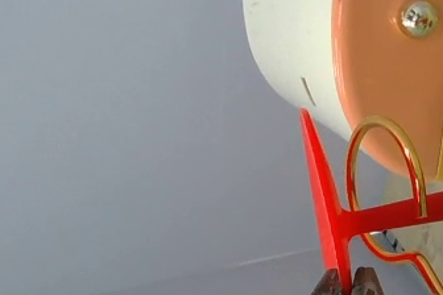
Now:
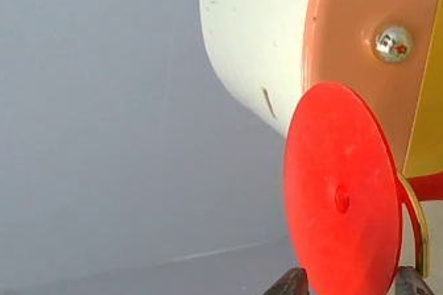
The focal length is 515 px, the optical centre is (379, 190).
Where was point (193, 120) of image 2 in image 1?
[247, 125]
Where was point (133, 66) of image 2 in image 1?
[189, 76]
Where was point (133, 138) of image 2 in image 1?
[193, 145]
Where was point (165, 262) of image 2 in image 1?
[230, 266]
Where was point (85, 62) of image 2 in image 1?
[146, 75]
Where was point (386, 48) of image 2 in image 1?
[412, 22]
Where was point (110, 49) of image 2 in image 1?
[167, 61]
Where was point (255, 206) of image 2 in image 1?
[311, 208]
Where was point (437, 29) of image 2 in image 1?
out of view
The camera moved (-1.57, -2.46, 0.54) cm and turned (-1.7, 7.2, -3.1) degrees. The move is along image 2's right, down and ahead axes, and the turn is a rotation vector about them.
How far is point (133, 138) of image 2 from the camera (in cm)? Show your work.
Match in image 1: (193, 145)
Lens distortion: small
Without the rotation = (193, 145) rotated by (1.7, -7.2, 3.1) degrees = (119, 114)
Shift in y = 114 - 138 = -24 px
Pixels from centre = 114 - 190 = -76 px
Depth = (focal length * move down - pixels from centre * move ahead) / shift = (515 * (-2.46) - (-76) * 0.54) / (-24) = (-1266.9 - (-41.04)) / (-24) = -1225.86 / (-24) = 51.1 cm
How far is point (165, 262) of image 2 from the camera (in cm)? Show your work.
Match in image 1: (230, 266)
Lens distortion: small
Without the rotation = (230, 266) rotated by (1.7, -7.2, 3.1) degrees = (154, 243)
Shift in y = 243 - 262 = -19 px
Pixels from centre = 243 - 190 = 53 px
Depth = (focal length * move down - pixels from centre * move ahead) / shift = (515 * (-2.46) - 53 * 0.54) / (-19) = (-1266.9 - 28.62) / (-19) = -1295.52 / (-19) = 68.2 cm
